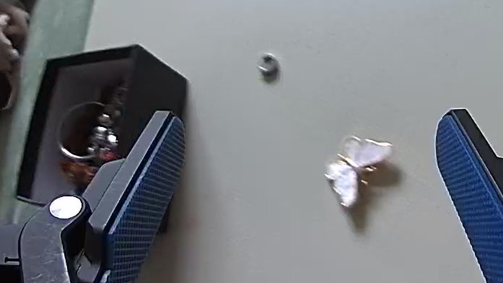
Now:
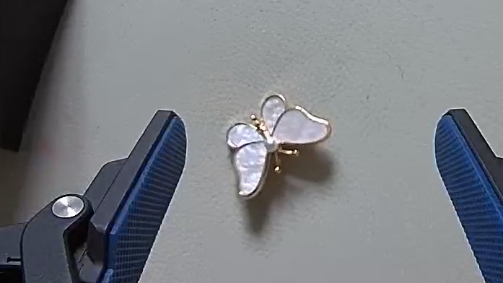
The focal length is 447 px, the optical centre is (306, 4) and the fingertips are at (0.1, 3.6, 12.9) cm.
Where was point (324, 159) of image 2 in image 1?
[393, 169]
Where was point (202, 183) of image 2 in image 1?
[316, 209]
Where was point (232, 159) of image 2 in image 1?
[332, 186]
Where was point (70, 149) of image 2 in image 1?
[211, 217]
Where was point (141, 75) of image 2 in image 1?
[253, 151]
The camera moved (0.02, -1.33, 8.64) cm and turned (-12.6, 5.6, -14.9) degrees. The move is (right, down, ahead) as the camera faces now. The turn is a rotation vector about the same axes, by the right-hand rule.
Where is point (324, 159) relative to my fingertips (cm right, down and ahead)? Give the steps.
In image 1: (393, 169)
Lens distortion: too large to triangulate
Depth: about 15.7 cm
Right of the camera: about 0.7 cm
Down from the camera: about 5.7 cm
From the fingertips = (right, down, depth) - fingertips = (0.7, 5.7, 15.7) - (0.1, 3.6, 12.9) = (0.6, 2.1, 2.8) cm
Between the fingers? no
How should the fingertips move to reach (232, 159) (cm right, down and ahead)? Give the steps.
In image 1: (332, 186)
Lens distortion: too large to triangulate
Depth: about 16.4 cm
Right of the camera: about -2.9 cm
Down from the camera: about 6.0 cm
From the fingertips = (right, down, depth) - fingertips = (-2.9, 6.0, 16.4) - (0.1, 3.6, 12.9) = (-3.0, 2.4, 3.5) cm
Between the fingers? no
